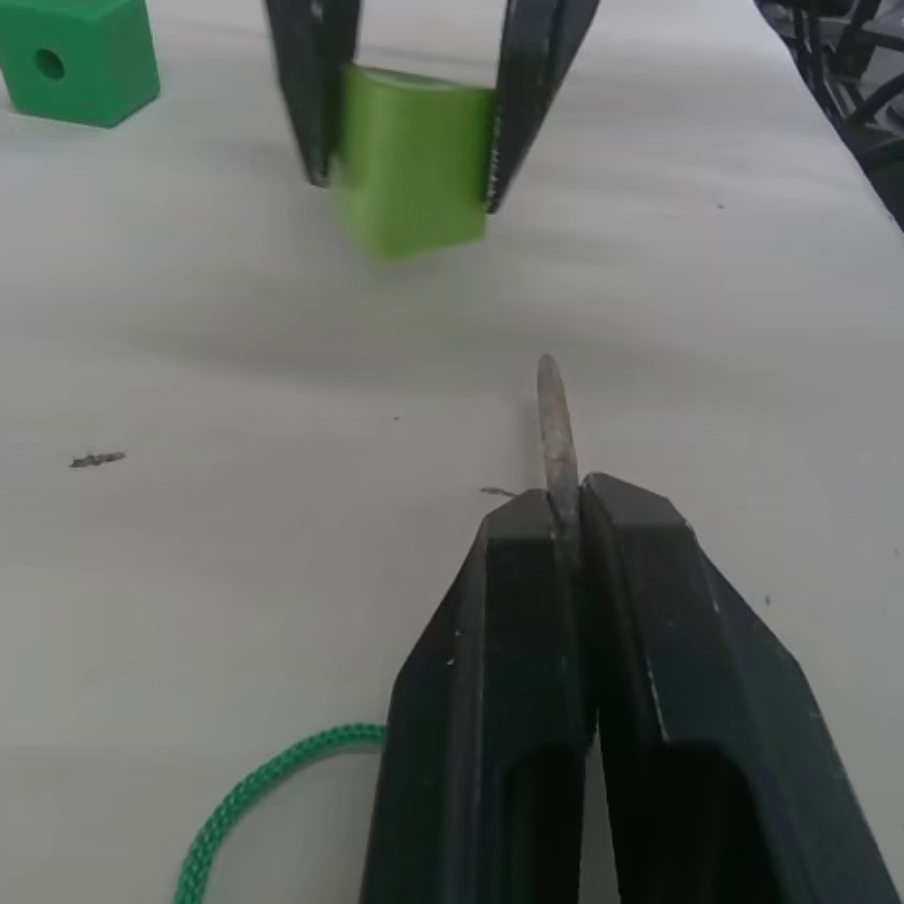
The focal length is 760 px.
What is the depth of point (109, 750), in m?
0.084
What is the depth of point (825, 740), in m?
0.060
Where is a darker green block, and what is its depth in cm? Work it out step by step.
Position in the image: (66, 51)
Opposite edges: (0, 66), (152, 36)
Apparent span = sqrt((152 - 0)**2 + (66 - 36)**2) = 155 px
Physical span ~ 3.9 cm
Distance = focal length * physical span / apparent span = 760 * 3.9 / 155 = 19.1 cm
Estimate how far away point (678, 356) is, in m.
0.152
